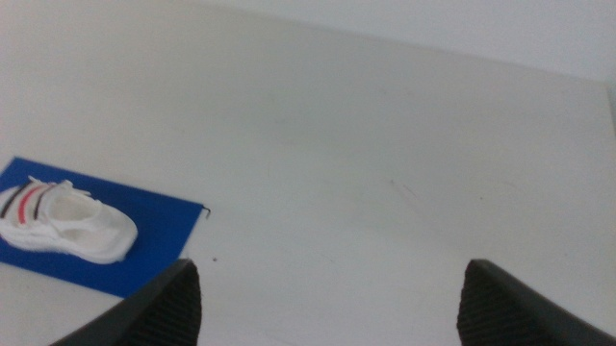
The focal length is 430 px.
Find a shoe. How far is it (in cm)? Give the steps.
Position in the image: (54, 221)
Edges: (61, 251), (73, 188)
Span in the image = sqrt((73 - 61)^2 + (251 - 188)^2) = 64 px
True span: about 5.5 cm
Depth = focal length * true span / span in the image = 430 * 5.5 / 64 = 37.0 cm
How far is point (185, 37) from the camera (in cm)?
58.5
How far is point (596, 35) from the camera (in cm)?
49.8
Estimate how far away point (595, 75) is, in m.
0.54
